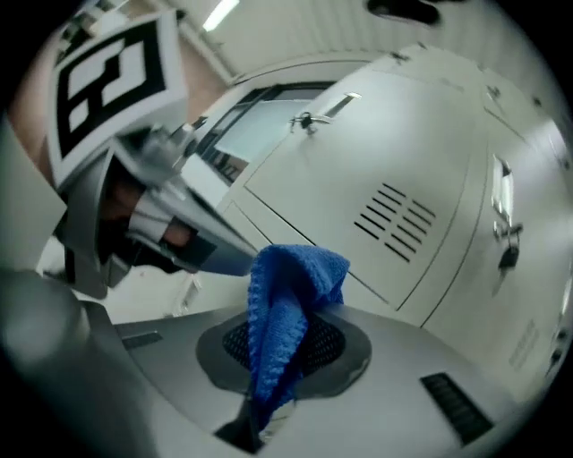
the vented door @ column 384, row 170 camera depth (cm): 12.7
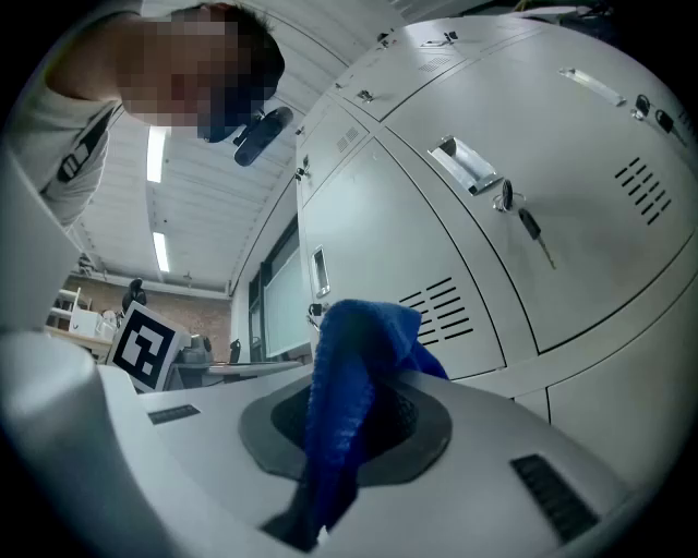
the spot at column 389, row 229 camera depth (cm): 22.6
